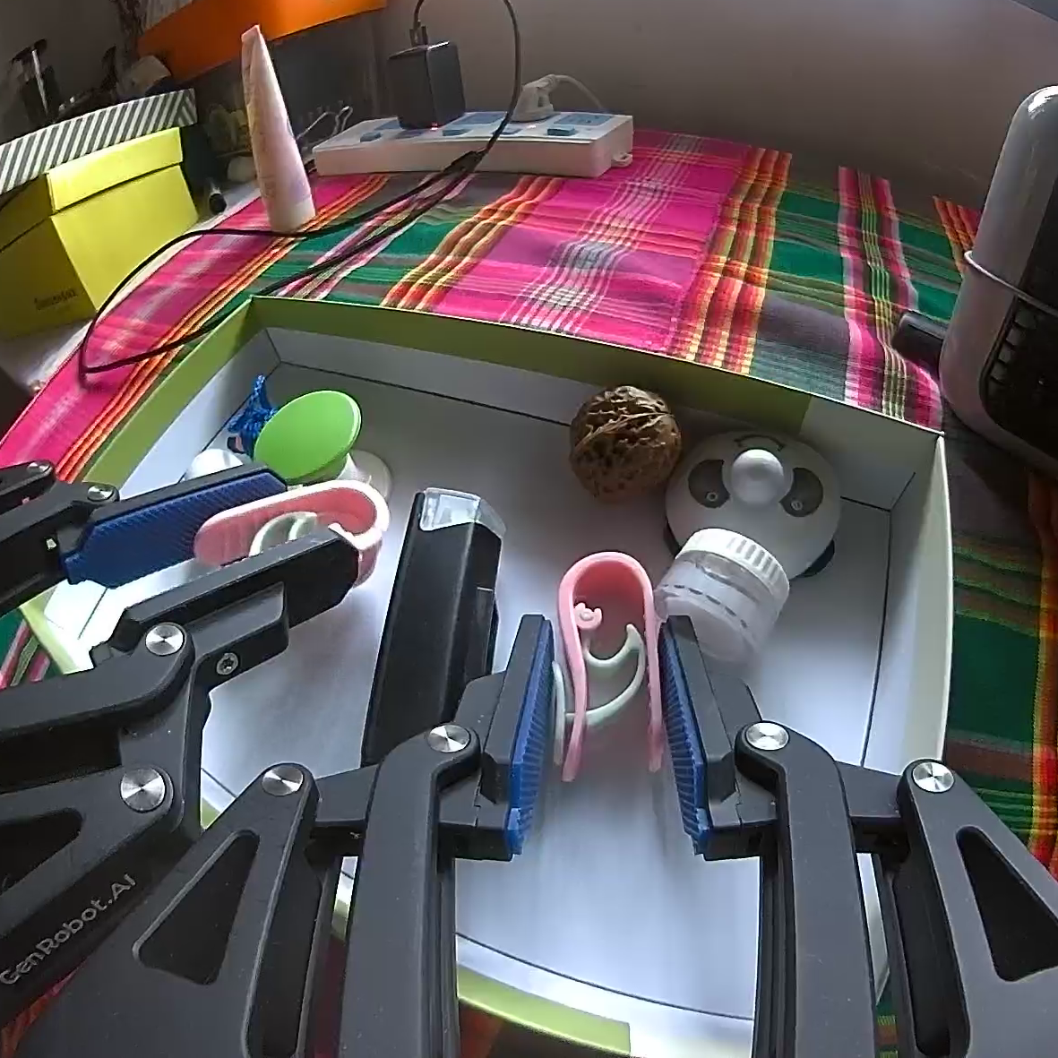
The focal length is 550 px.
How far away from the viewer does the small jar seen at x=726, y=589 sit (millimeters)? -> 110 mm
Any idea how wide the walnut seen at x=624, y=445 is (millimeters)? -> 28 mm
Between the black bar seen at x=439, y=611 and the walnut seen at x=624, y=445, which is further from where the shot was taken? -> the walnut
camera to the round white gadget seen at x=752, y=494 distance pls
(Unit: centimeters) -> 12.6 cm
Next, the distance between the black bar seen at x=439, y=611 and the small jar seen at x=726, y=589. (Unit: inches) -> 2.3 in
